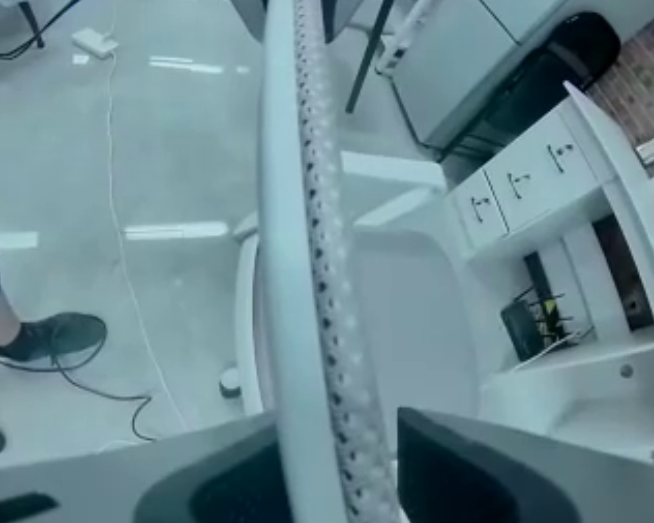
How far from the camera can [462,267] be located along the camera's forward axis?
126.3cm

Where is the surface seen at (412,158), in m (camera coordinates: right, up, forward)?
(0.394, 0.485, 1.370)

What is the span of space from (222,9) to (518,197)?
1647 mm

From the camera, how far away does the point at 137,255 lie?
31.81 inches

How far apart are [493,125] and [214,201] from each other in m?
1.175

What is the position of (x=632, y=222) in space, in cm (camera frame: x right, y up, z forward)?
(85.4, 11.3, 63.8)

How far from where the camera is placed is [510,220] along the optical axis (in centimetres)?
102.9

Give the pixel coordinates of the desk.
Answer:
(638, 273)

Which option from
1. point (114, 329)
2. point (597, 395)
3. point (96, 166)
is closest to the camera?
point (114, 329)

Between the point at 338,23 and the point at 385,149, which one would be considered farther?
the point at 385,149

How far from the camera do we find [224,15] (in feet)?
4.205

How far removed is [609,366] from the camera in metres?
0.978

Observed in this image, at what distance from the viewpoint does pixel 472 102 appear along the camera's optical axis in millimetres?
1141

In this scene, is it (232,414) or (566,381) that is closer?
(232,414)

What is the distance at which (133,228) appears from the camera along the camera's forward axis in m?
0.829

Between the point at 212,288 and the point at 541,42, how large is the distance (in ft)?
4.604

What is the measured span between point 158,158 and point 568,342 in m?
1.785

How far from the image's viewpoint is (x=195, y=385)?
2.437ft
